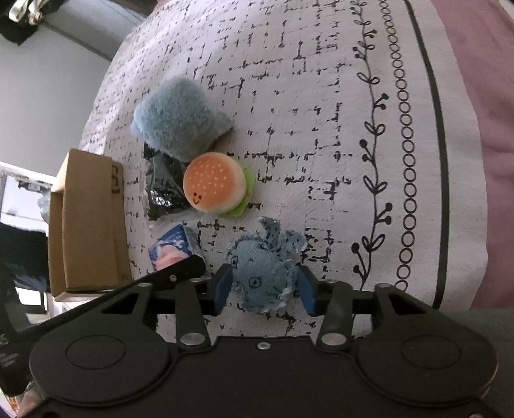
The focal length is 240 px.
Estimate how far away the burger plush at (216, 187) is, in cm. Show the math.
Real size: about 4.8 cm
Edges: (213, 213), (222, 153)
Apparent size = sqrt((222 - 213)^2 + (213 - 153)^2) = 61 px
Distance = focal length * real size / apparent size = 240 * 4.8 / 61 = 18.9 cm
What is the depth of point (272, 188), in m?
0.190
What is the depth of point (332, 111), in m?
0.174
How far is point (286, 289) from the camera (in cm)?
12.6
